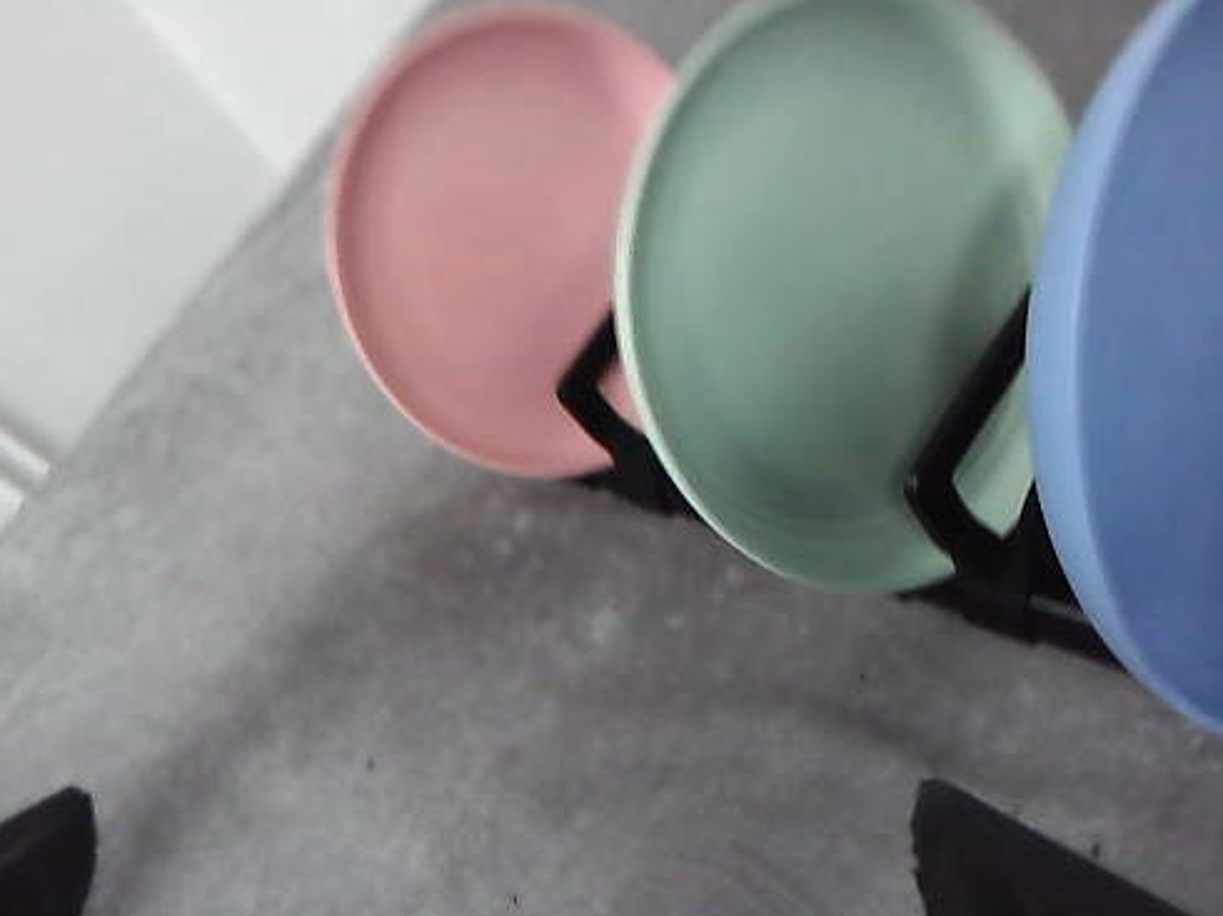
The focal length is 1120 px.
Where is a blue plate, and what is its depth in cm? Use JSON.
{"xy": [1159, 293], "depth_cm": 27.4}
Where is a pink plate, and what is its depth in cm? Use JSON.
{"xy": [480, 168], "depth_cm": 49.9}
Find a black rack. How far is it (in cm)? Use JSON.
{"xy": [1009, 590], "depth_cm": 37.2}
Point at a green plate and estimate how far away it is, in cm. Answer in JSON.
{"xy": [842, 185], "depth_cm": 37.5}
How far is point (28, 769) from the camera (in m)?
0.674
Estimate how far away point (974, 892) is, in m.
0.107
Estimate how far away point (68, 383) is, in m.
1.570
